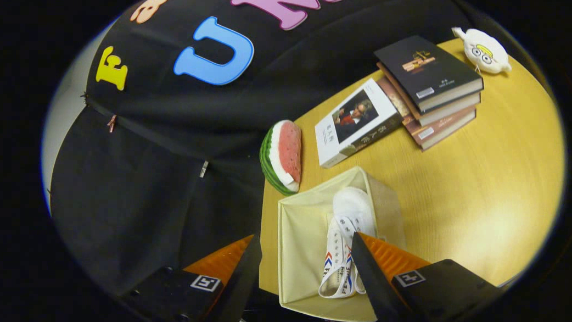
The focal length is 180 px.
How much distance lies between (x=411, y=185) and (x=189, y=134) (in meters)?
1.113

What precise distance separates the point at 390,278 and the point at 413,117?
1.310ft

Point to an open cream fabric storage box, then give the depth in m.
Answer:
(296, 248), 0.337 m

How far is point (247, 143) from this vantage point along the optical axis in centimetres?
107.4

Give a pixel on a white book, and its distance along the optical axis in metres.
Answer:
(356,121), 0.442 metres

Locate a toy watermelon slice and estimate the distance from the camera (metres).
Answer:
(282, 157), 0.588 metres

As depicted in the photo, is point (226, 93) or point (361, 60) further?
point (226, 93)

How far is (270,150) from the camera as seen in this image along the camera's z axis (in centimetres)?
61.1

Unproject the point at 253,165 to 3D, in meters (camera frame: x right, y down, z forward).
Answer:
(-0.216, 0.035, 1.194)

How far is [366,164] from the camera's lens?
0.442 meters

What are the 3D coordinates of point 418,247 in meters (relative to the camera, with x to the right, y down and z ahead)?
(0.259, 0.200, 0.248)

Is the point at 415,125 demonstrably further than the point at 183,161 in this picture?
No

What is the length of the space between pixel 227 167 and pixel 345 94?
2.936 ft

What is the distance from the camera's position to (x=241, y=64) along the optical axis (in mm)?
653

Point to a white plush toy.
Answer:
(482, 50)

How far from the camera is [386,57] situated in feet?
1.157

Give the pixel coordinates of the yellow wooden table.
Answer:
(471, 181)

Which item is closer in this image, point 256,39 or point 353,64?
point 256,39

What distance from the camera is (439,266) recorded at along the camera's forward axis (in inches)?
2.08

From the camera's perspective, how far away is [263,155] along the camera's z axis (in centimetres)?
64.7

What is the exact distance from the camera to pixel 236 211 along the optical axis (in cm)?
110.2

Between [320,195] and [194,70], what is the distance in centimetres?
81.1
